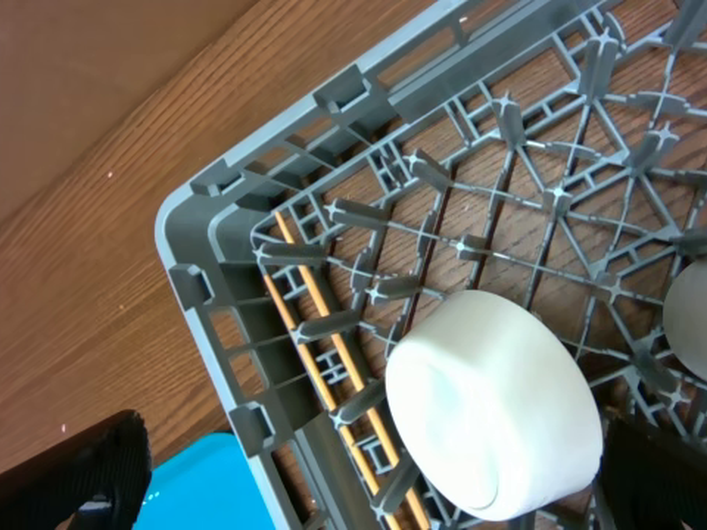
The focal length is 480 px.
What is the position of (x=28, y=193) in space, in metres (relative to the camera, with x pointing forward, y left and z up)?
(0.486, 0.322, 0.071)

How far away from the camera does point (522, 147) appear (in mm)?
299

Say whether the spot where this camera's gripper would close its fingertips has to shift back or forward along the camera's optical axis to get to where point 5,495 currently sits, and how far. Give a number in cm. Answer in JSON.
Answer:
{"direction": "back", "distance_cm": 3.2}

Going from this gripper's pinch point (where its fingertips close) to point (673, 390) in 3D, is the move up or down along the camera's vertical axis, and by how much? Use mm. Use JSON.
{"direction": "down", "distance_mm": 33}

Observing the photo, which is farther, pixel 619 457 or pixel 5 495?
pixel 619 457

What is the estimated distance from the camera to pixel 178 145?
424 millimetres

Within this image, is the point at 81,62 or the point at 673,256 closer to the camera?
the point at 673,256

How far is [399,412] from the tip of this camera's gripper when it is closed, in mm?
171

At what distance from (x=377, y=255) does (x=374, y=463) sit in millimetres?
147

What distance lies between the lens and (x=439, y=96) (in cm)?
30.6

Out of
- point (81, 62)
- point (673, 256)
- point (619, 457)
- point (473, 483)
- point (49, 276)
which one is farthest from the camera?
point (49, 276)

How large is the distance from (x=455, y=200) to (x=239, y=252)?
0.16 meters

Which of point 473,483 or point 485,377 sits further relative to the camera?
point 473,483

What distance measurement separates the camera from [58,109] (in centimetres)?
40.5

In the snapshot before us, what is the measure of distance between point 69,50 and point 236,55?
12.0cm

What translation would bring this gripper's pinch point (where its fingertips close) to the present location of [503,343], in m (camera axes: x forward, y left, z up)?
(0.119, -0.064, -0.001)

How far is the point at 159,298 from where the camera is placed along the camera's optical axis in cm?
43.2

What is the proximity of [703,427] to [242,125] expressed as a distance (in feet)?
1.26

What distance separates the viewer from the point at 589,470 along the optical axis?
8.46 inches

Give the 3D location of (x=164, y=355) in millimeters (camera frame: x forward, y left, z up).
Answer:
(431, 167, -80)

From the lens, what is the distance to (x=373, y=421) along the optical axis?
0.32m

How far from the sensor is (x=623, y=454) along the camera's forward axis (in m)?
0.09

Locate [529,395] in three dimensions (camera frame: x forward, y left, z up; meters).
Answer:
(0.202, -0.076, -0.056)

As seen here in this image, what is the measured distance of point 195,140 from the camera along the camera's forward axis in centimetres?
41.7

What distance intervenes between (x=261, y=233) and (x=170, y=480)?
237 mm

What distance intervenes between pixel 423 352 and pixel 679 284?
0.462 ft

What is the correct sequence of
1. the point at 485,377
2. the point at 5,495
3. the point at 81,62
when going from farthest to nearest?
the point at 81,62 → the point at 485,377 → the point at 5,495
